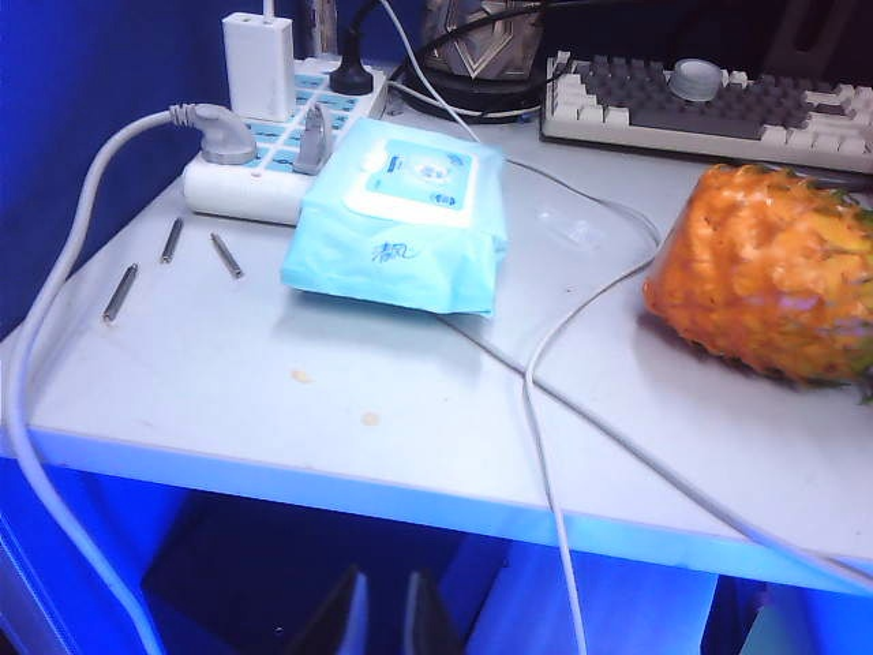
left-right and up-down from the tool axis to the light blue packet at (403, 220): left: 19 millimetres, then down: 38 millimetres
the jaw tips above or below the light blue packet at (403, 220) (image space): below
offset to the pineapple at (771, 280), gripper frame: right: 165 millimetres, then down: 47 millimetres, then forward: 215 millimetres
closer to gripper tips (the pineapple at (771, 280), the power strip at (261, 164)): the pineapple
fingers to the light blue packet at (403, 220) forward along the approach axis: 277 millimetres
